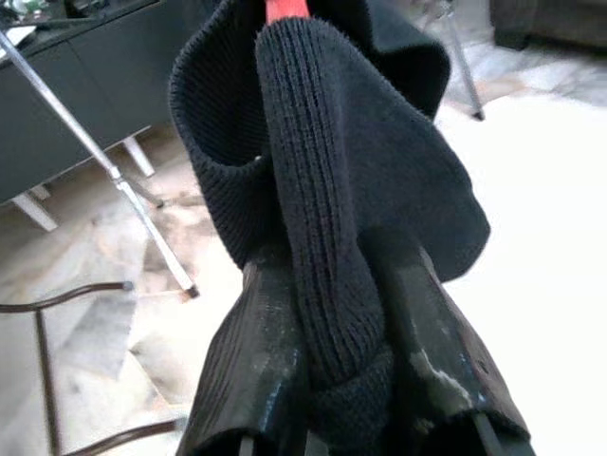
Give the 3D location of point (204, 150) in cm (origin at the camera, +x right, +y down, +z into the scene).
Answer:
(-2.3, -1.7, 8.6)

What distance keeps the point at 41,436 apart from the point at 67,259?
542 millimetres

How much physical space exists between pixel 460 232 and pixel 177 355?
2.960 ft

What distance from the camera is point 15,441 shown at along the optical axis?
2.758ft

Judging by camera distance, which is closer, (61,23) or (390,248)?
(390,248)

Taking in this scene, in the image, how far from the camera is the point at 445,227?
12.1cm

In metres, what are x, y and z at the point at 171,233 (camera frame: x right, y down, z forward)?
(-0.419, 0.016, 1.184)

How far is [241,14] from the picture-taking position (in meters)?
0.082

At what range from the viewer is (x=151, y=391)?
2.803 feet

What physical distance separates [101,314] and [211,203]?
3.649 feet

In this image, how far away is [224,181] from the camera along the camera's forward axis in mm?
75

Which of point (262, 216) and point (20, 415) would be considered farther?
point (20, 415)

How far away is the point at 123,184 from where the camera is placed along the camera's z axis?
0.910 meters

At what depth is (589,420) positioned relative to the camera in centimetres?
65.8

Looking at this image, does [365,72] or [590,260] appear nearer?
[365,72]

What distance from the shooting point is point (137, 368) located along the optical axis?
2.954 ft

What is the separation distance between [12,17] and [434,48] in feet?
4.419

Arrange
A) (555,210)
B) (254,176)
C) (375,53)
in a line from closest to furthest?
(254,176), (375,53), (555,210)

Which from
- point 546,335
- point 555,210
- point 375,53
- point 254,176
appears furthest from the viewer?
point 555,210

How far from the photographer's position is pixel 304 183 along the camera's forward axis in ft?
0.201

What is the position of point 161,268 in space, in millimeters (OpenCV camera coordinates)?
(-415, 115, 1094)

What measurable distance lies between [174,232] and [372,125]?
3.848 feet

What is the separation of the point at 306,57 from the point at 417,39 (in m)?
0.057
